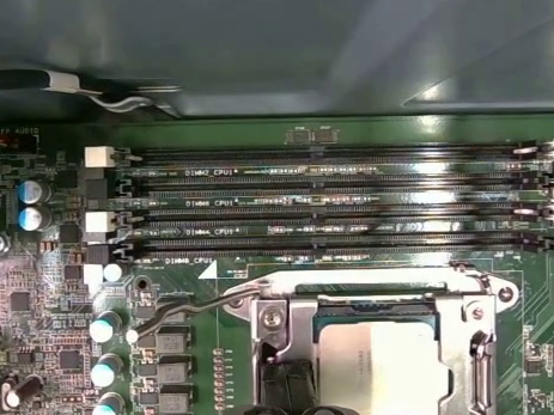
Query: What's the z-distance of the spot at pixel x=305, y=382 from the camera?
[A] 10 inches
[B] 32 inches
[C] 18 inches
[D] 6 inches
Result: D
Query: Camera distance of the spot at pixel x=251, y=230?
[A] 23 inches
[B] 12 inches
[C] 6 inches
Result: C
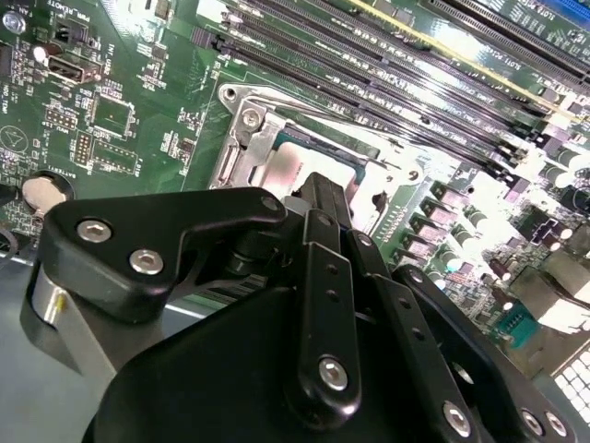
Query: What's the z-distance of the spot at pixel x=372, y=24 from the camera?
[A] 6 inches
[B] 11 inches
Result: A
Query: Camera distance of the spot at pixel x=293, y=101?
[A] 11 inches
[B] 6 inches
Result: B
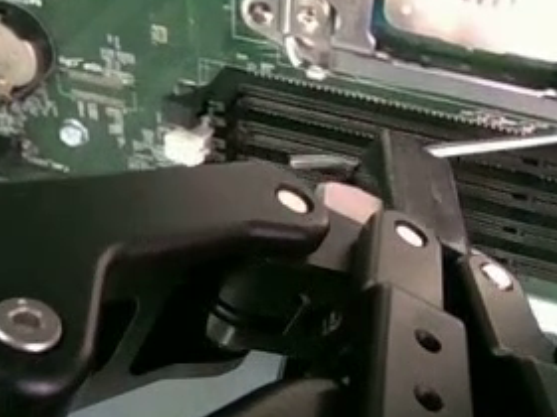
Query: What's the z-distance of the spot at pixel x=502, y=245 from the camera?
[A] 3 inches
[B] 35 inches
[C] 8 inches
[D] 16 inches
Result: C
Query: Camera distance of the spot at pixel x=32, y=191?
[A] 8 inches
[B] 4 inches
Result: B
